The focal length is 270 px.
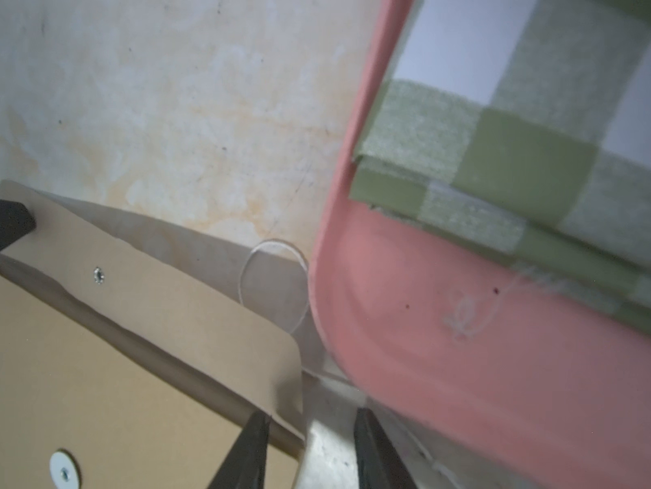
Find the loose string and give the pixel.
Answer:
(278, 241)

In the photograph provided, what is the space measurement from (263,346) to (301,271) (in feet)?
0.11

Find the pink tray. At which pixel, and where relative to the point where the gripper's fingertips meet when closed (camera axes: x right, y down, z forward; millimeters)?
[455,360], offset (42, -23, -11)

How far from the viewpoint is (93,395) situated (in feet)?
0.45

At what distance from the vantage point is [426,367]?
8.4 cm

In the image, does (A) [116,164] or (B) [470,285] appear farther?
(A) [116,164]

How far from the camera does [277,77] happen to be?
0.10 metres

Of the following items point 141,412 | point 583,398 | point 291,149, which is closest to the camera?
point 583,398

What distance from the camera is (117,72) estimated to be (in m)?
0.13

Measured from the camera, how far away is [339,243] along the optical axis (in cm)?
9.3

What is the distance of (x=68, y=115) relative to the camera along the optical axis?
5.66 inches

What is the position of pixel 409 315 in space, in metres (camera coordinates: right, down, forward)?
(0.026, 0.021, 0.086)

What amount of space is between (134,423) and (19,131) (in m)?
0.17

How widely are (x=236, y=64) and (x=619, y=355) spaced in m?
0.15

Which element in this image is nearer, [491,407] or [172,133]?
[491,407]

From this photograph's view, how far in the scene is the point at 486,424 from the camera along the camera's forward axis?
0.08 meters

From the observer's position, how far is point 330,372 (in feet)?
0.32

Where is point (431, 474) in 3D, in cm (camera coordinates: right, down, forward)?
(3.4, 6.8, 8.5)
